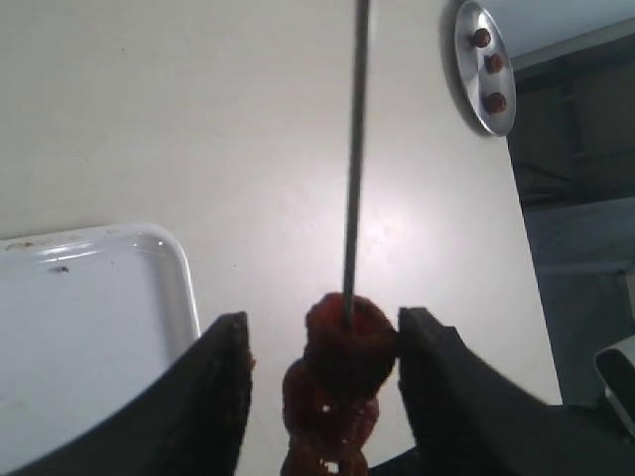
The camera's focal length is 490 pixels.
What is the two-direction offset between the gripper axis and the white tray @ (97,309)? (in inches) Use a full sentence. It's 4.8 in left and 2.8 in down in the gripper's frame.
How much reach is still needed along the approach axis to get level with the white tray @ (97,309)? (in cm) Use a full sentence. Ignoring sideways offset, the white tray @ (97,309) is ahead of the fingertips along the gripper's axis by 13.5 cm.
